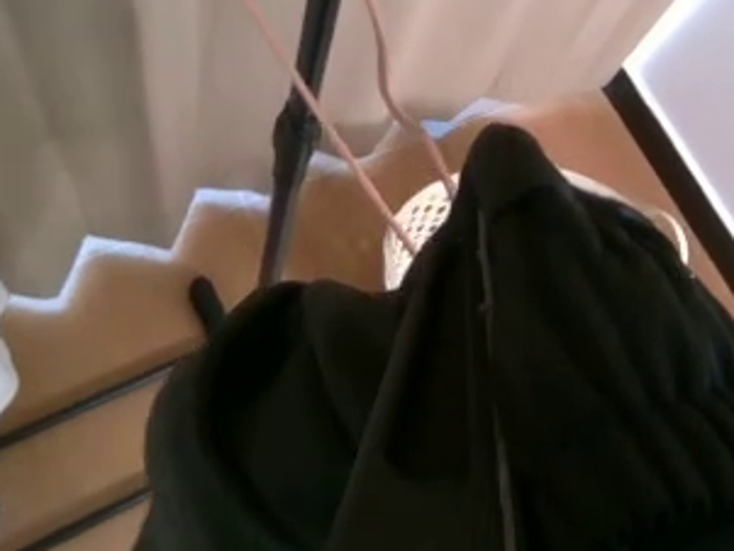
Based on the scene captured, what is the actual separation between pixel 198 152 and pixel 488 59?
51.4 cm

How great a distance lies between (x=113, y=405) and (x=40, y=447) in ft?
0.372

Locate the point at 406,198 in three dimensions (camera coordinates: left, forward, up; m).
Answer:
(-0.076, 1.528, 0.148)

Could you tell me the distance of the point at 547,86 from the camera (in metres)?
1.593

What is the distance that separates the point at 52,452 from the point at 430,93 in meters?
0.826

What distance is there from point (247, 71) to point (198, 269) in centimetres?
43.0

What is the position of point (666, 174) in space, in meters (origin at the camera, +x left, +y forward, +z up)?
(-0.641, 1.649, 0.218)

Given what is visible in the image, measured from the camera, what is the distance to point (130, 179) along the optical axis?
1187 millimetres

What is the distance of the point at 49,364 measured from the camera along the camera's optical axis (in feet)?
4.165

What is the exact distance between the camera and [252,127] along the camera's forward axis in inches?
47.46

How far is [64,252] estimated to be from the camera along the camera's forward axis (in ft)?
4.166

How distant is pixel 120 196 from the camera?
122.5 cm

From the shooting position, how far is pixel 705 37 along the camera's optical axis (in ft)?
4.657

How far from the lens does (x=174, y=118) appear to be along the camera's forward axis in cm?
108.7

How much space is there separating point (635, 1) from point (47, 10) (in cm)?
100.4

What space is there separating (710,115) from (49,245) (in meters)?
1.182

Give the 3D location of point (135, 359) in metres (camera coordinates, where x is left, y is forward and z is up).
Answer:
(0.361, 1.300, -0.132)

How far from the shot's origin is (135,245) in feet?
4.528
